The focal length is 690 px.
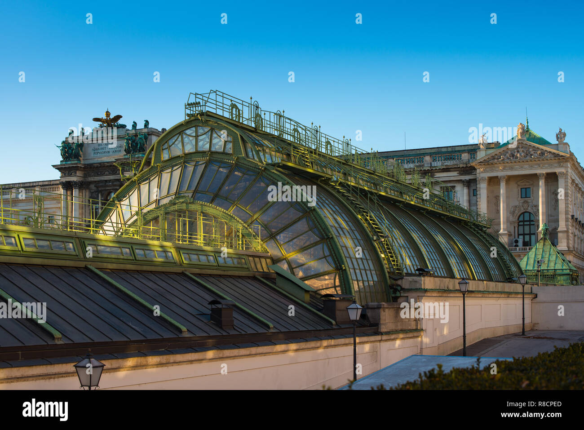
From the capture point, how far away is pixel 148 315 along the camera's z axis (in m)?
20.2

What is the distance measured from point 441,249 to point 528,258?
3331 centimetres

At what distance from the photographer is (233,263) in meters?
28.2

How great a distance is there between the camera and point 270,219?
31.4 metres

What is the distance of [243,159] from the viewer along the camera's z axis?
107ft

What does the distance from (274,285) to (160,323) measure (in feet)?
31.9

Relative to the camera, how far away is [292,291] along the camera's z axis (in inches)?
1130

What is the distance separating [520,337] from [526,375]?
36.6m

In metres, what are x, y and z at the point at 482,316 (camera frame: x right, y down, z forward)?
(12.35, 6.62, 44.50)

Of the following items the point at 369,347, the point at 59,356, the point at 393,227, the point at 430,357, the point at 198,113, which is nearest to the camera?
the point at 59,356

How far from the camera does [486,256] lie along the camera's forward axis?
5794cm

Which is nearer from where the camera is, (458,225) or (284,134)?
(284,134)

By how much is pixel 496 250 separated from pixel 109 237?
44974mm

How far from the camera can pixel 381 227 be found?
37.2m

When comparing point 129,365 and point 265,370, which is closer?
point 129,365

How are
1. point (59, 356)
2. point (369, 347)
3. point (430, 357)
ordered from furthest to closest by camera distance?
1. point (369, 347)
2. point (430, 357)
3. point (59, 356)

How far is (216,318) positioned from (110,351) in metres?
4.93

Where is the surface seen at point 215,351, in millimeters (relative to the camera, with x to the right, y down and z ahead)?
(-2124, 3810, 19125)

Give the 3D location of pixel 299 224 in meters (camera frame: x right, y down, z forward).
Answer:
(0.34, 0.43, 31.22)

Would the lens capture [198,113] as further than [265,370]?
Yes

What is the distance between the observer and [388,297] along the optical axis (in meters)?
32.7

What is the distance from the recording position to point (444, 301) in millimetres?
35031

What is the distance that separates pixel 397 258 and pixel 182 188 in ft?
37.5
